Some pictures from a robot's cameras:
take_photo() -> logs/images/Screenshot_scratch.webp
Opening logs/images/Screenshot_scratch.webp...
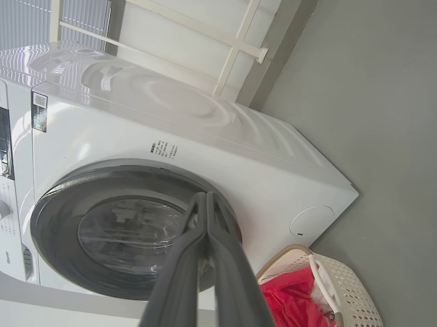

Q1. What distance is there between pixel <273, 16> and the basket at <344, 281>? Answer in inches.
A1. 44.4

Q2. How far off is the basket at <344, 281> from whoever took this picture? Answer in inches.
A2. 16.0

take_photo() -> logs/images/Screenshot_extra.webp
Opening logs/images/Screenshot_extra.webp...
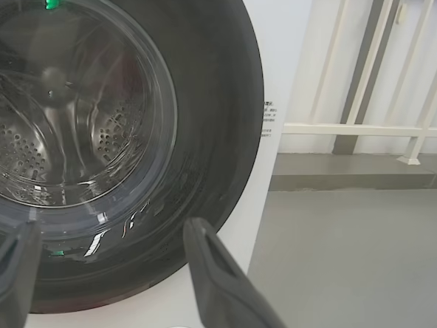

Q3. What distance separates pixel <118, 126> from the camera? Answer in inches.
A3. 17.3

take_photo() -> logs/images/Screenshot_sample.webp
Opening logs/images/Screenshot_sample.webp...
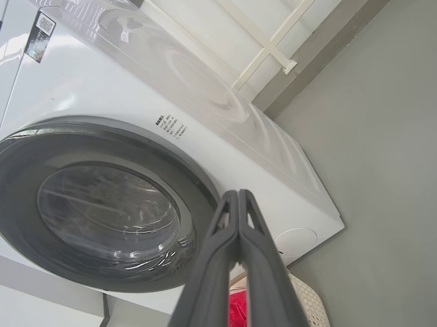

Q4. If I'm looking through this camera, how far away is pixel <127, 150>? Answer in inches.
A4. 14.8

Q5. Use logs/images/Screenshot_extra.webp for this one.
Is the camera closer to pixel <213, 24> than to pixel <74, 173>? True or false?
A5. True.

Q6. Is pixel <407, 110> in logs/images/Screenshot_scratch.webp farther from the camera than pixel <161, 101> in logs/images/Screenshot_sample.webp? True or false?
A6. True.

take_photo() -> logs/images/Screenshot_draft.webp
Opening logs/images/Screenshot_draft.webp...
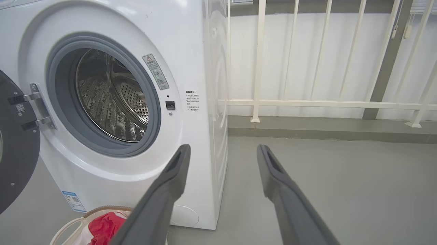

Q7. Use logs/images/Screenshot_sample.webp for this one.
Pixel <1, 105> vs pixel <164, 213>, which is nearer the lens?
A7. pixel <1, 105>

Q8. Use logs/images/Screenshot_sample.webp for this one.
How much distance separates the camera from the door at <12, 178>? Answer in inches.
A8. 16.2

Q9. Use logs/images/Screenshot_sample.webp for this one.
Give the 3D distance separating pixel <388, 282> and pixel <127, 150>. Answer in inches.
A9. 20.5

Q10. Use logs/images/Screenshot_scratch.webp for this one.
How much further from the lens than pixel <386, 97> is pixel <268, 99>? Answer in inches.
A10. 24.2

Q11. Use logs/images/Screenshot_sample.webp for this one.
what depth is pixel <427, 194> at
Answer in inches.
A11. 18.0

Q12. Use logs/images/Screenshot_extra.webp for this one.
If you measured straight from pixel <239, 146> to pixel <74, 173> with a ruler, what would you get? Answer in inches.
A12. 8.4

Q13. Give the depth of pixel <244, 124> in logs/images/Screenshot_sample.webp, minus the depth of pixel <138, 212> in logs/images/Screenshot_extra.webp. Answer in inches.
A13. 2.9

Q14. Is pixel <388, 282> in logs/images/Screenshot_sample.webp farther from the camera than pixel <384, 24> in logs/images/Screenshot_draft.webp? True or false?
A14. False.

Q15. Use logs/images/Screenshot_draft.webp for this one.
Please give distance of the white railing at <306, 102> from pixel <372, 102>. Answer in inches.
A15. 18.3

